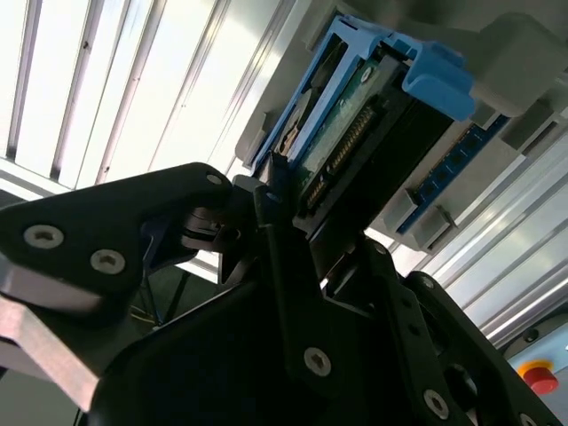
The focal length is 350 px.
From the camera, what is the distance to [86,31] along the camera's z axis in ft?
0.87

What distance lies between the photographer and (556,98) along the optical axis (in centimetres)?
26.0

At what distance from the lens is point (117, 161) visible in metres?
0.32

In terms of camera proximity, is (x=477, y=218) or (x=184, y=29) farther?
(x=477, y=218)

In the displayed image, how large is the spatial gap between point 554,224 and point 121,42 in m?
0.41

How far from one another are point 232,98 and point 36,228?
0.781ft

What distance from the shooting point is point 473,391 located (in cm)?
8.9

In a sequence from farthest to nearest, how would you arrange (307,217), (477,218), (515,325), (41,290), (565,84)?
(515,325), (477,218), (565,84), (307,217), (41,290)

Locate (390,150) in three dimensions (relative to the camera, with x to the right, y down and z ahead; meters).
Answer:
(0.031, -0.018, 0.103)

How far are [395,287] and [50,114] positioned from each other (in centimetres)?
32.4

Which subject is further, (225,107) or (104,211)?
(225,107)

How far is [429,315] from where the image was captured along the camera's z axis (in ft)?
0.35

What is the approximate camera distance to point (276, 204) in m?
0.12

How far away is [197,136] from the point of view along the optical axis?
304 mm

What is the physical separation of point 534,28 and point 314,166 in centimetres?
9.2

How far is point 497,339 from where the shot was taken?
1.370 ft

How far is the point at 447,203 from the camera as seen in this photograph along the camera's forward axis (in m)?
0.32

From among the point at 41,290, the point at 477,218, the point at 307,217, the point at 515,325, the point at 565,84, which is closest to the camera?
the point at 41,290

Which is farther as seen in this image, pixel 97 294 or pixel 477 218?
pixel 477 218

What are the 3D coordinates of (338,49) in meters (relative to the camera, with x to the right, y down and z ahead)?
(0.027, -0.079, 0.170)

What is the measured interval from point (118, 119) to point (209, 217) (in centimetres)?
24.1

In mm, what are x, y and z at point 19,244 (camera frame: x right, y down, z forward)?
(-47, 6, 63)
